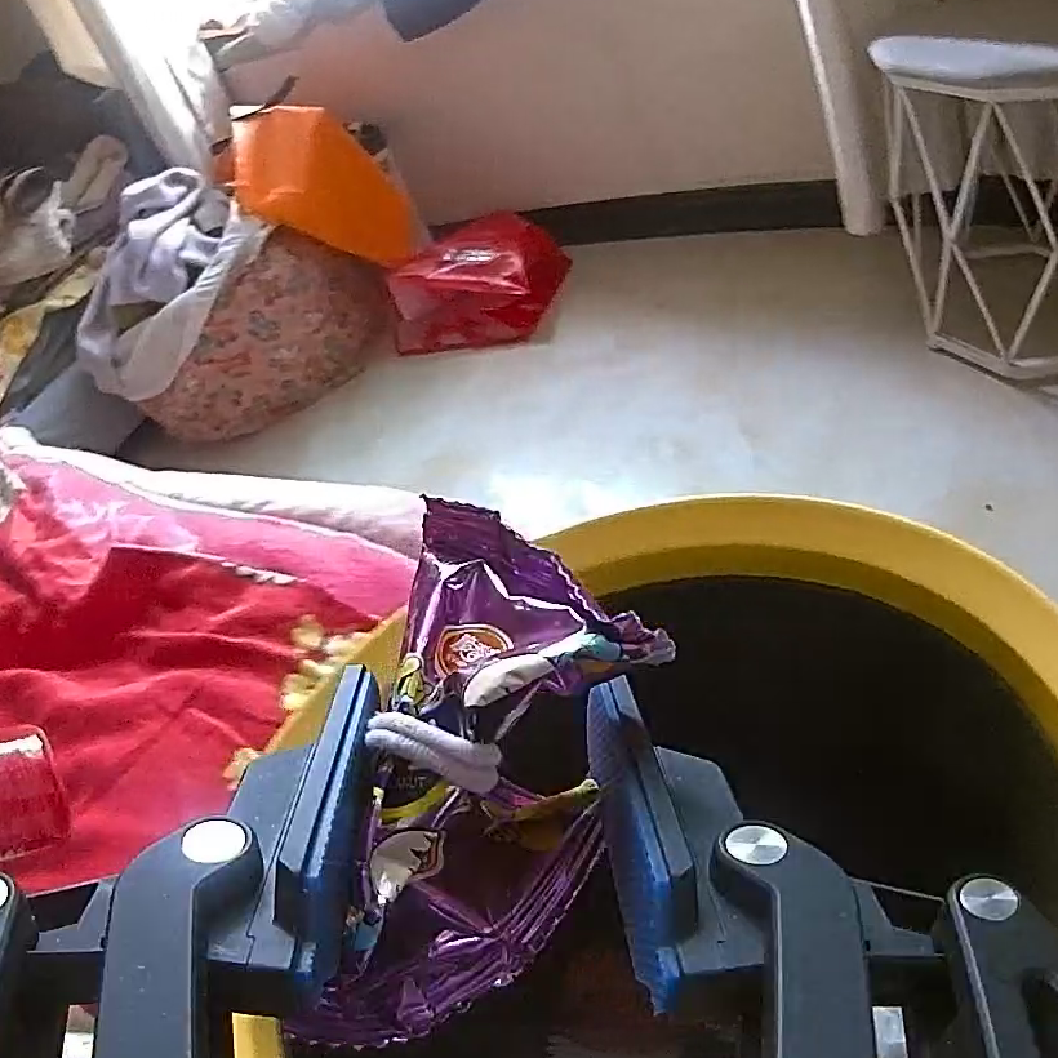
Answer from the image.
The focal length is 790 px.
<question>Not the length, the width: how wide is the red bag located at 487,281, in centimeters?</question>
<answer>35.6 cm</answer>
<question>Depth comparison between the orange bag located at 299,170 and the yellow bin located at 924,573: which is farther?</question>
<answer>the orange bag</answer>
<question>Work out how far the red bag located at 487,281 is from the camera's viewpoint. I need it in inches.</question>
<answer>56.6 in</answer>
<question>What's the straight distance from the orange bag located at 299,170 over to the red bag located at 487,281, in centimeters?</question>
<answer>42.3 cm</answer>
